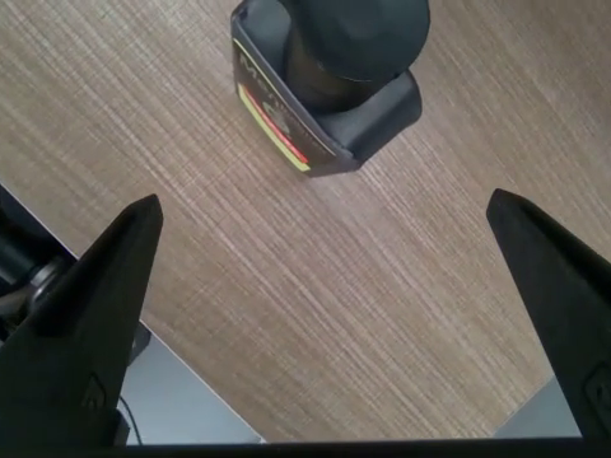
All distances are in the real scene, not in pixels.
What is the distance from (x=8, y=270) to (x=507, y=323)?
0.810 meters

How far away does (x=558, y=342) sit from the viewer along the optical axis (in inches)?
3.88

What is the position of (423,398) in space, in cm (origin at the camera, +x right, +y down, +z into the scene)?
(7.7, 11.1, 27.4)

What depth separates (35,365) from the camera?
0.072m

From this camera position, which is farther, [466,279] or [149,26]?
[466,279]

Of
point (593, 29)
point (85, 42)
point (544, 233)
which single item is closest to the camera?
point (544, 233)

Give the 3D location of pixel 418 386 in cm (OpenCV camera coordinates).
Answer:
(7.3, 10.2, 27.2)

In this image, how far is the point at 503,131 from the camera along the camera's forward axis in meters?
0.261

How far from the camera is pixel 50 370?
7.1cm

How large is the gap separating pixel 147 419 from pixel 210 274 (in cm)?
92.2

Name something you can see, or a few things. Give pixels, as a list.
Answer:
- label (270, 112)
- dark bottle (323, 83)

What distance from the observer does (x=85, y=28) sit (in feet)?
0.694

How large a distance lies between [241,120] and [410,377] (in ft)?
0.628

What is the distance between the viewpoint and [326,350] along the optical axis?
0.259 meters

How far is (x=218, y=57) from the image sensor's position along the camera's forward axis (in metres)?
0.225

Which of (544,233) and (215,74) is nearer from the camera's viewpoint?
(544,233)

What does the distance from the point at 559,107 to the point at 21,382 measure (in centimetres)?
30.3

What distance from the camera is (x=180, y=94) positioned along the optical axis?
224mm
